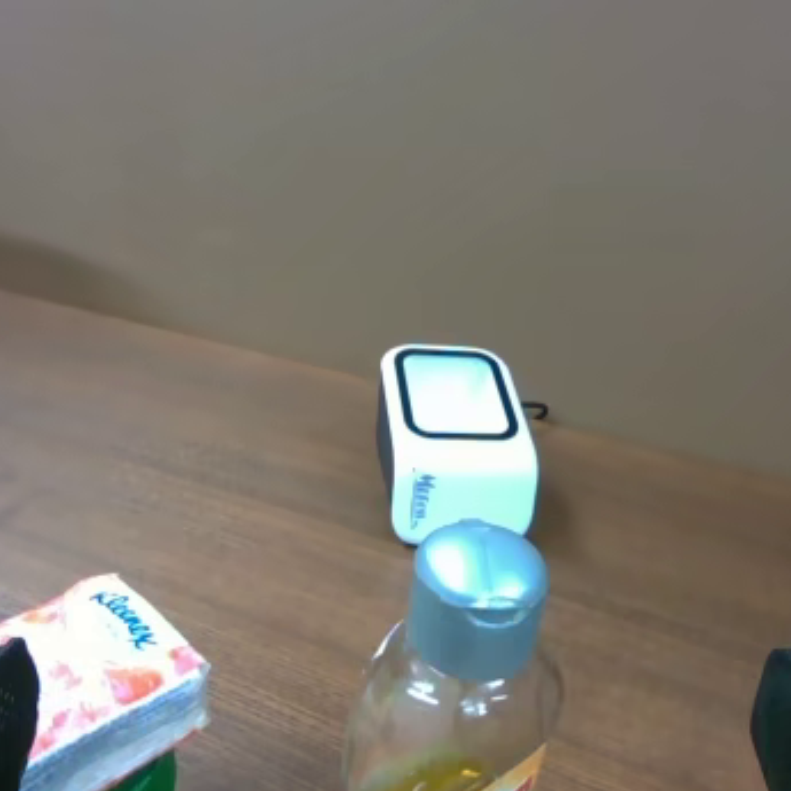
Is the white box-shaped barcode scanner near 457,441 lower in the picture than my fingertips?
No.

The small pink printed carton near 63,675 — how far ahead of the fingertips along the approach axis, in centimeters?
Approximately 8 centimeters.

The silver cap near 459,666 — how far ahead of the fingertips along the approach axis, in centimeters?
Approximately 6 centimeters.

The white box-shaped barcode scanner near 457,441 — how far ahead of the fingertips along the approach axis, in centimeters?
Approximately 33 centimeters.

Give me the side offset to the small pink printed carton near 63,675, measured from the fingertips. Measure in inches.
Left: 3 inches.

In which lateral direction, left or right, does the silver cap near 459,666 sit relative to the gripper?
Right.

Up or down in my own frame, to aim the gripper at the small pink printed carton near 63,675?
Down.

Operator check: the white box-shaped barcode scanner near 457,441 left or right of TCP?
Right.

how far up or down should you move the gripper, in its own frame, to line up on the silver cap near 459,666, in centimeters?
Down: 5 centimeters.

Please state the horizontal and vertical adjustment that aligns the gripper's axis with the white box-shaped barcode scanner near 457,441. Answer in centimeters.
Right: 3 centimeters and down: 13 centimeters.

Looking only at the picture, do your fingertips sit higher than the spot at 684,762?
Yes.

